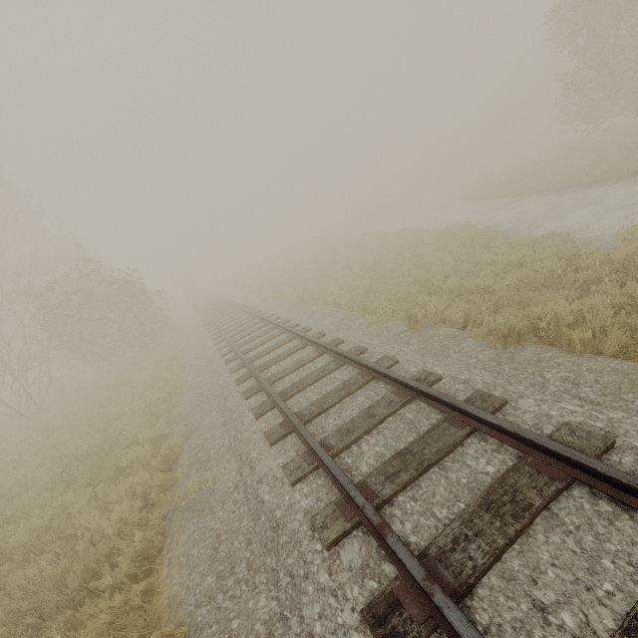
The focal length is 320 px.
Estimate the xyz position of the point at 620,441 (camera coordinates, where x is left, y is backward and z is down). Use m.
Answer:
(-2.60, -2.75, 1.05)

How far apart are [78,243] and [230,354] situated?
27045 millimetres

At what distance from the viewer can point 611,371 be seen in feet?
12.1

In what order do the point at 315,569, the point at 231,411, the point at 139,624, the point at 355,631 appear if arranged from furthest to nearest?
the point at 231,411
the point at 139,624
the point at 315,569
the point at 355,631

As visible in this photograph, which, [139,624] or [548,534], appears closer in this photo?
[548,534]

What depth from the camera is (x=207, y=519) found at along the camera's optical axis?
13.3ft

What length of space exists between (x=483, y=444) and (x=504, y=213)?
55.5 feet

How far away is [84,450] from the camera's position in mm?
8109

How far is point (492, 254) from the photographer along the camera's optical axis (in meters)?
10.0

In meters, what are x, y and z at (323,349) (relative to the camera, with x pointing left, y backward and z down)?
(-0.10, -7.12, 0.68)

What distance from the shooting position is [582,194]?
13.8 metres

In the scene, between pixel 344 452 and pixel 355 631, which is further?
pixel 344 452

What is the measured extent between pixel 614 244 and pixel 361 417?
27.9ft

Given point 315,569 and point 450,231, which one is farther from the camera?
point 450,231

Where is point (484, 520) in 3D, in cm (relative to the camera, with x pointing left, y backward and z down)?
(-132, -254, 161)

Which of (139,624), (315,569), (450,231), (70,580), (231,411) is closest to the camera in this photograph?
(315,569)

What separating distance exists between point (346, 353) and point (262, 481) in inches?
107

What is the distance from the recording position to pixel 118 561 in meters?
4.57

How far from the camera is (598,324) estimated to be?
488 cm

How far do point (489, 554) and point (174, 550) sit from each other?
366 cm

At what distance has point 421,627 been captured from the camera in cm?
210

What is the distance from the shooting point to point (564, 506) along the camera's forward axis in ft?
8.07
